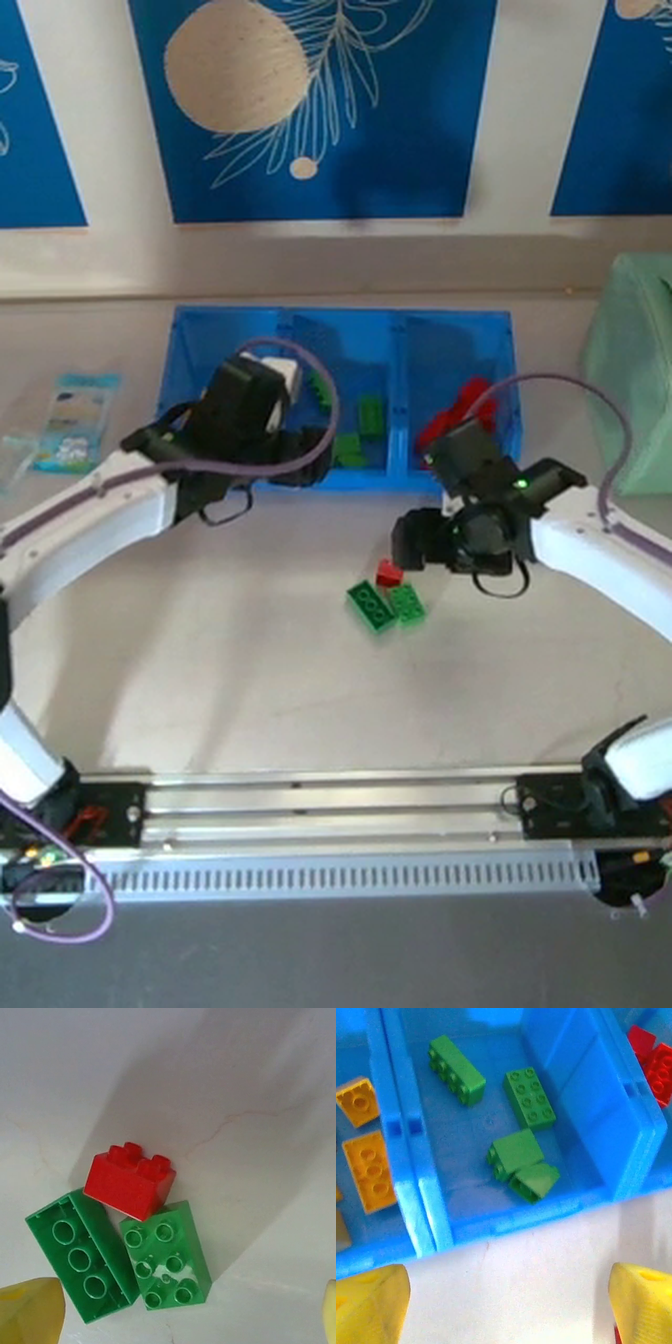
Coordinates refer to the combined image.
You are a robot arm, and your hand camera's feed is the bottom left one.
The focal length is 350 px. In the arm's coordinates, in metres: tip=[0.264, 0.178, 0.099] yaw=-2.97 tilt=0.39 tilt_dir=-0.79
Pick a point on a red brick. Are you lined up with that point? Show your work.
Red brick: pixel (129, 1180)
Where the gripper would land: (231, 1214)
Gap right in the picture ≈ -0.041 m
Gap up in the picture ≈ 0.021 m
Picture right, in the arm's axes = (cos(yaw), sin(yaw)) = (cos(-2.97), sin(-2.97)) = (-0.985, -0.171)
Picture up, in the arm's axes = (-sin(yaw), cos(yaw)) = (0.171, -0.985)
Move = gap right × picture right + gap up × picture up = -0.041 × (-0.985, -0.171) + 0.021 × (0.171, -0.985) = (0.044, -0.014) m
Goal = tip + move = (0.264, 0.178) + (0.044, -0.014) = (0.308, 0.164) m
Distance to move = √(0.044² + (-0.014)²) = 0.046 m
Lined up (within 0.02 m)? 0.046 ≥ 0.02, so no
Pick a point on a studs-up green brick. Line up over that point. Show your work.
Studs-up green brick: pixel (166, 1256)
Where the gripper would land: (231, 1214)
Gap right in the picture ≈ -0.028 m
Gap up in the picture ≈ -0.017 m
Picture right, in the arm's axes = (cos(yaw), sin(yaw)) = (cos(-2.97), sin(-2.97)) = (-0.985, -0.171)
Picture up, in the arm's axes = (-sin(yaw), cos(yaw)) = (0.171, -0.985)
Move = gap right × picture right + gap up × picture up = -0.028 × (-0.985, -0.171) + (-0.017) × (0.171, -0.985) = (0.025, 0.022) m
Goal = tip + move = (0.264, 0.178) + (0.025, 0.022) = (0.289, 0.200) m
Distance to move = √(0.025² + 0.022²) = 0.033 m
Lined up to begin with (within 0.02 m)? 0.033 ≥ 0.02, so no
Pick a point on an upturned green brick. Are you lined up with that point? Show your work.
Upturned green brick: pixel (80, 1264)
Where the gripper would land: (231, 1214)
Gap right in the picture ≈ -0.073 m
Gap up in the picture ≈ -0.026 m
Picture right, in the arm's axes = (cos(yaw), sin(yaw)) = (cos(-2.97), sin(-2.97)) = (-0.985, -0.171)
Picture up, in the arm's axes = (-sin(yaw), cos(yaw)) = (0.171, -0.985)
Move = gap right × picture right + gap up × picture up = -0.073 × (-0.985, -0.171) + (-0.026) × (0.171, -0.985) = (0.067, 0.038) m
Goal = tip + move = (0.264, 0.178) + (0.067, 0.038) = (0.331, 0.216) m
Distance to move = √(0.067² + 0.038²) = 0.077 m
Lined up (within 0.02 m)? 0.077 ≥ 0.02, so no
